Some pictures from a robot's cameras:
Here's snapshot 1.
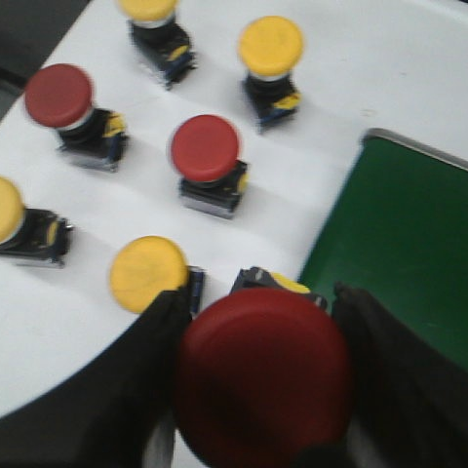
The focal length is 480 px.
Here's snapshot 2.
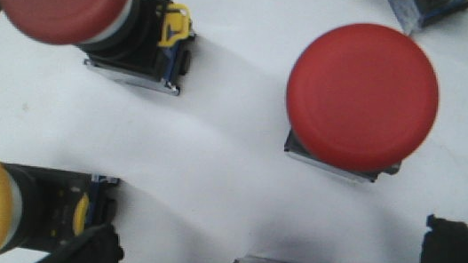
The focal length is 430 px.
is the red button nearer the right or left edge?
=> Right
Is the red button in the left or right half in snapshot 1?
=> Left
